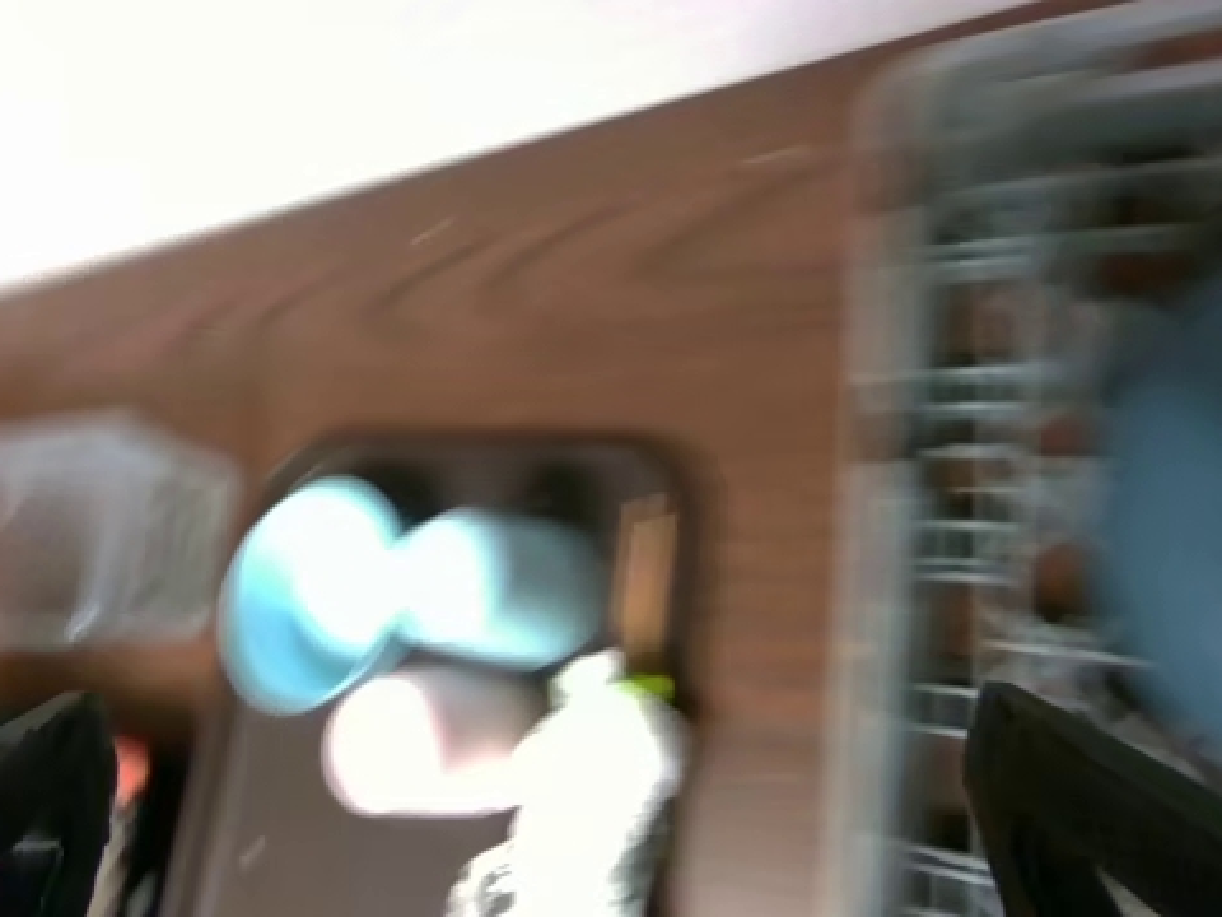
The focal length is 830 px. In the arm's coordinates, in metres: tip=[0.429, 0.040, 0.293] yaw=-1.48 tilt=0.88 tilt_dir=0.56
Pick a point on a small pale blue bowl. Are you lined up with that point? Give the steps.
Small pale blue bowl: at (306, 607)
Where the gripper would land if it went straight down: (877, 742)
Offset right in the image: about -0.310 m
Offset up in the image: about 0.072 m
Image right, in the arm's axes = (cos(yaw), sin(yaw)) = (cos(-1.48), sin(-1.48)) = (0.091, -0.996)
Image up, in the arm's axes = (-sin(yaw), cos(yaw)) = (0.996, 0.091)
Move = offset right * image right + offset up * image up = -0.310 * (0.091, -0.996) + 0.072 * (0.996, 0.091) = (0.044, 0.315) m
Goal = tip + move = (0.429, 0.040) + (0.044, 0.315) = (0.473, 0.355) m
Length of the move = sqrt(0.044^2 + 0.315^2) = 0.318 m
Lined up (within 0.02 m)? 0.318 >= 0.02, so no
